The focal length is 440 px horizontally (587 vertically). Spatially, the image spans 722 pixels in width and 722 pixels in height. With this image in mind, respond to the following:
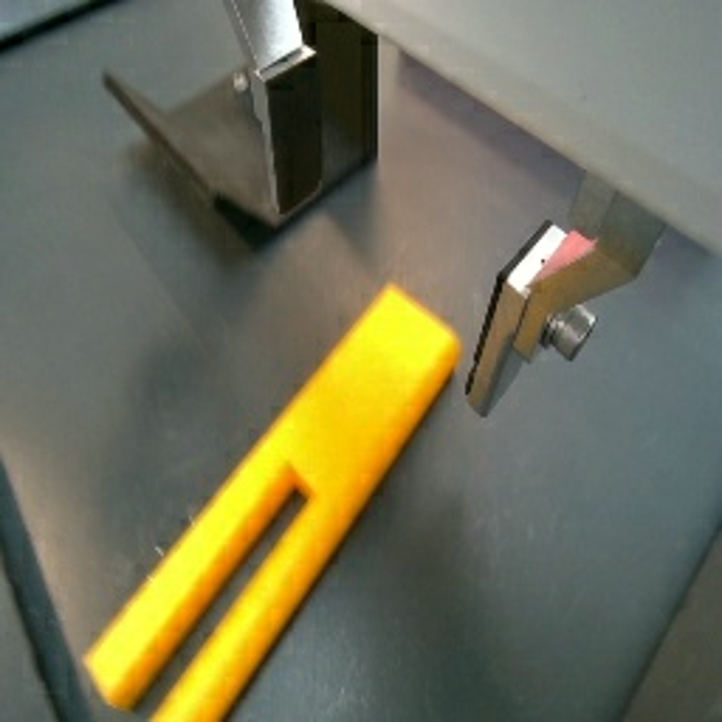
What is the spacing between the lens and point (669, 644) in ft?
0.434

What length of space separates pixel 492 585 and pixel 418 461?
42 mm

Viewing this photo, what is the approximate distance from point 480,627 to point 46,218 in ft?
0.906

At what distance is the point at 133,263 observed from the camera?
232 millimetres

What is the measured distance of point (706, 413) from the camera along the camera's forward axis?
17.7 cm

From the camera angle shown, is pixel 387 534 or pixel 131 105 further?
pixel 131 105

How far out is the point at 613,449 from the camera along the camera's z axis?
0.564ft

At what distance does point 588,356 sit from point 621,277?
12.1cm

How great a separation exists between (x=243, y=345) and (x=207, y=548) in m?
0.078

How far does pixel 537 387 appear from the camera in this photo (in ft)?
0.611

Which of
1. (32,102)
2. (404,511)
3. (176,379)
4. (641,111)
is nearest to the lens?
(641,111)

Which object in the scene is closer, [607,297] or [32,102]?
[607,297]

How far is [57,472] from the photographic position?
0.178 metres

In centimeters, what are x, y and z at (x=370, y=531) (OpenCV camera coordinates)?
(0.7, 4.6, 16.2)

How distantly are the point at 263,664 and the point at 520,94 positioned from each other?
141 mm

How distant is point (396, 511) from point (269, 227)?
13.7cm

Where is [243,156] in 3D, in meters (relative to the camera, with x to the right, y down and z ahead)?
(-0.064, -0.091, 0.259)

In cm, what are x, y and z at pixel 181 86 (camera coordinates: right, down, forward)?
(-12.2, -14.9, 31.3)

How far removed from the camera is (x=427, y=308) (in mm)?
209

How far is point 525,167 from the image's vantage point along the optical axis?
0.253 metres

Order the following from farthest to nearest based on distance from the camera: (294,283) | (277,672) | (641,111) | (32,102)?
(32,102) → (294,283) → (277,672) → (641,111)

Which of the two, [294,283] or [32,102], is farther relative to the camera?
[32,102]

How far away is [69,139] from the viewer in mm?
289
